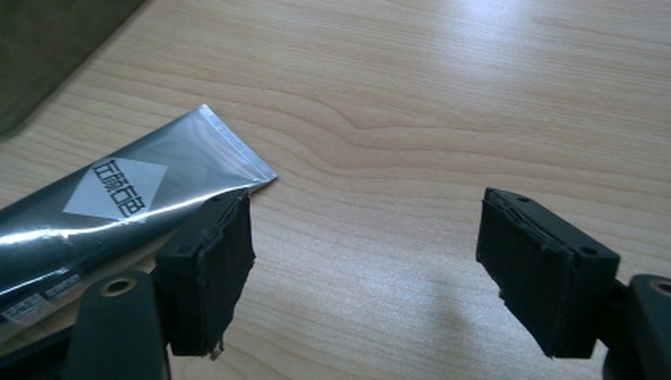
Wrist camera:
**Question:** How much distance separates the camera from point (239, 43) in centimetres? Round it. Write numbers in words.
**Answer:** Twenty-one centimetres

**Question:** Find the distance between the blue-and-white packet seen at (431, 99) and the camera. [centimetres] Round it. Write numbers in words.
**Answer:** Not in view

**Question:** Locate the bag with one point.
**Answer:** Not in frame

